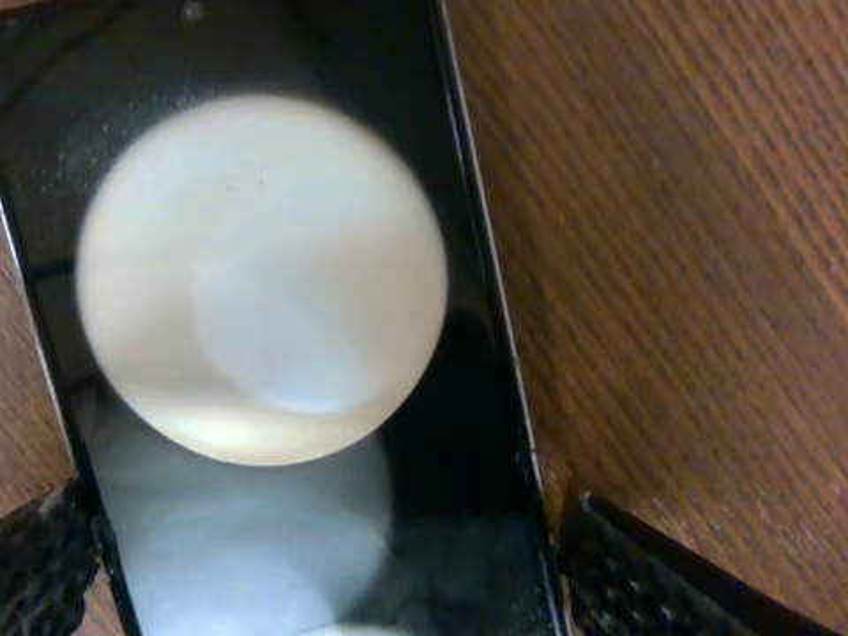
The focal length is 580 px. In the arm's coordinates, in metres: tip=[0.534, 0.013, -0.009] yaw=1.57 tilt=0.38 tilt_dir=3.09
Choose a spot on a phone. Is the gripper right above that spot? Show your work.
Phone: pixel (380, 539)
Spot straight below the gripper: (334, 522)
Gap right in the picture ≈ 0.007 m
Gap up in the picture ≈ 0.001 m
Picture right, in the arm's axes = (cos(yaw), sin(yaw)) = (cos(1.57), sin(1.57)) = (0.001, 1.000)
Picture up, in the arm's axes = (-sin(yaw), cos(yaw)) = (-1.000, 0.001)
Move = gap right · picture right + gap up · picture up = 0.007 · (0.001, 1.000) + 0.001 · (-1.000, 0.001) = (-0.001, 0.007) m
Target = tip + move = (0.534, 0.013) + (-0.001, 0.007) = (0.533, 0.020) m
Length of the move = √((-0.001)² + 0.007²) = 0.007 m
Lined up (within 0.02 m)? 0.007 < 0.02, so yes
